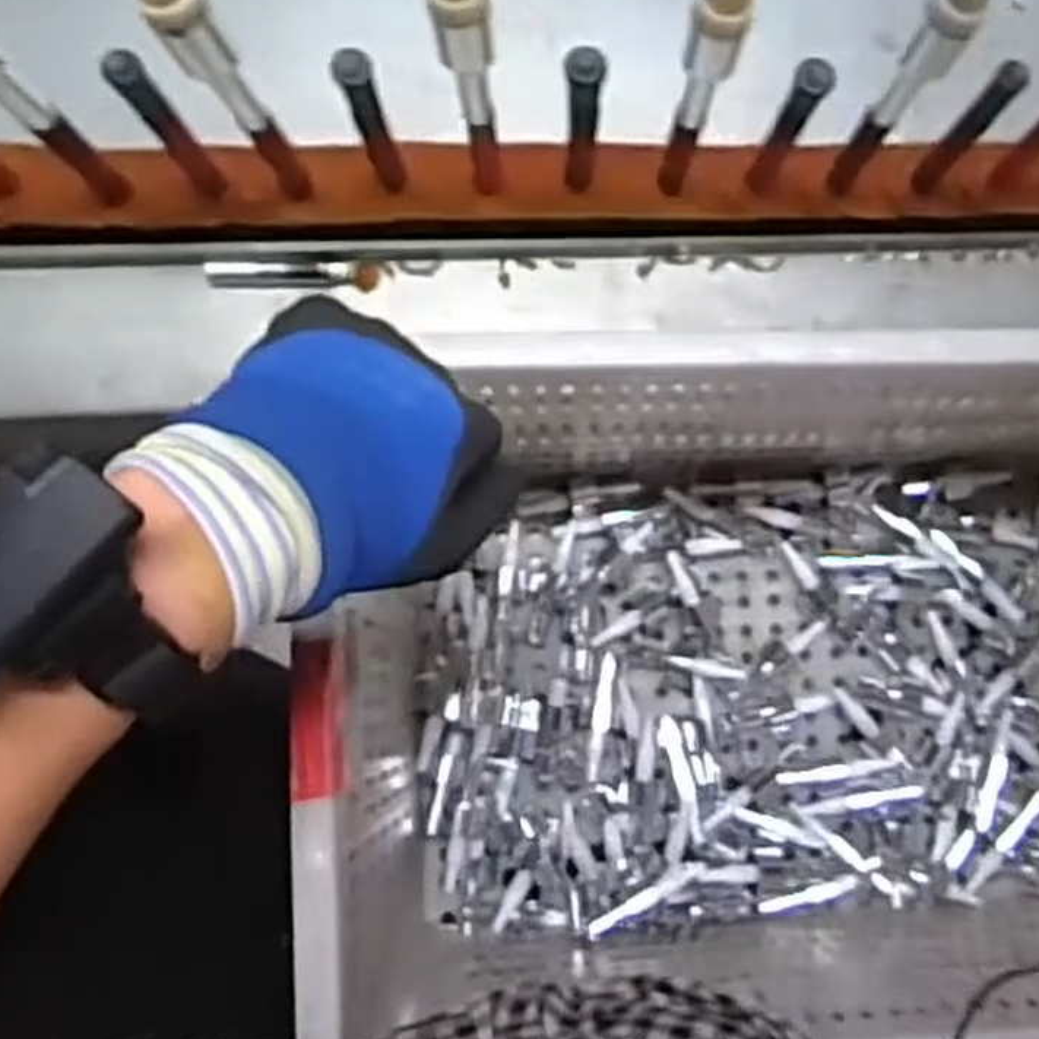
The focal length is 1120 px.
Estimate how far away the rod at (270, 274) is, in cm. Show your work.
Endpoints: (204, 275), (354, 275)
Physical size ≈ 8.8 cm
Apparent size = 354 - 204 = 150 px
Depth = focal length * physical size / apparent size = 1120 * 8.8 / 150 = 65.7 cm
